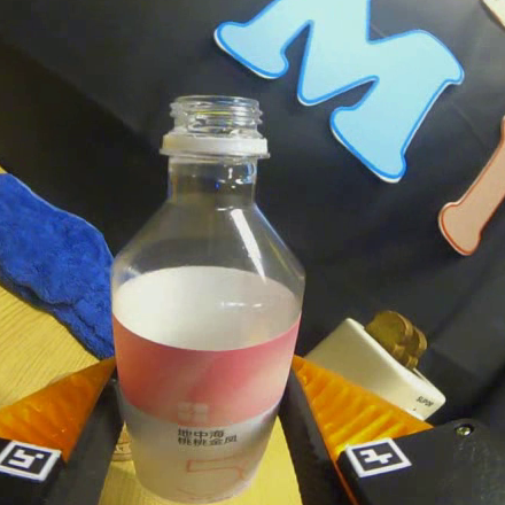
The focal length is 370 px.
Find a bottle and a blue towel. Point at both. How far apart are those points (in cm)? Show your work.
Bottle: pixel (209, 272), depth ≈ 8.8 cm
Blue towel: pixel (30, 243), depth ≈ 32.8 cm
Difference across the image ≈ 16.8 cm
Depth difference = 32.8 - 8.8 = 24.0 cm
Straight-line distance = √(difference across the image² + depth difference²) = √(16.8² + 24.0²) = 29.3 cm
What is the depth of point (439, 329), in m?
0.561
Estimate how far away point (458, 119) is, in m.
0.499
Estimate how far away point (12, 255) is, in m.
0.295
